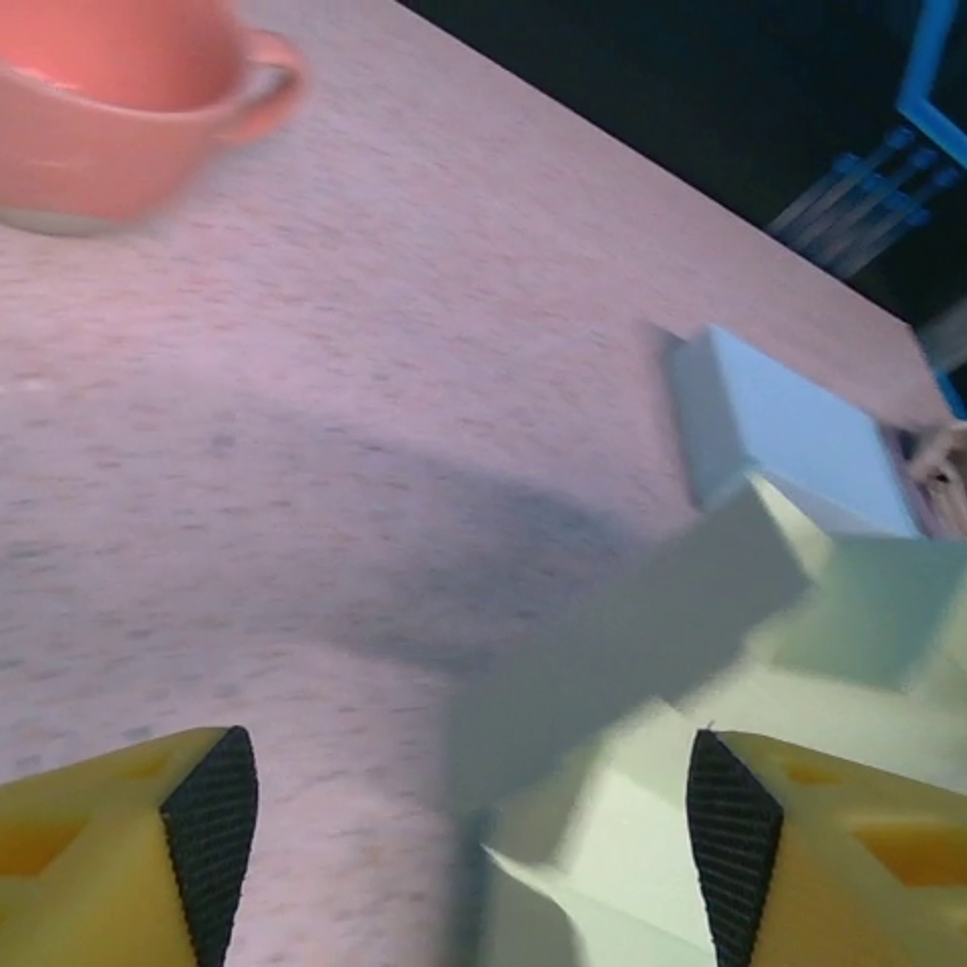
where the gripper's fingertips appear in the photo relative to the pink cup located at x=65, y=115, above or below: below
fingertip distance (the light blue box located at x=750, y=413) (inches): 14.7
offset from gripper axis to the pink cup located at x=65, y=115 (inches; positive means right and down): (-4.5, -2.6)
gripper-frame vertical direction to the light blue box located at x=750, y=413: down
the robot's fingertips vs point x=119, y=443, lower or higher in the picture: lower
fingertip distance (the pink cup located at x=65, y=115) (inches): 8.4
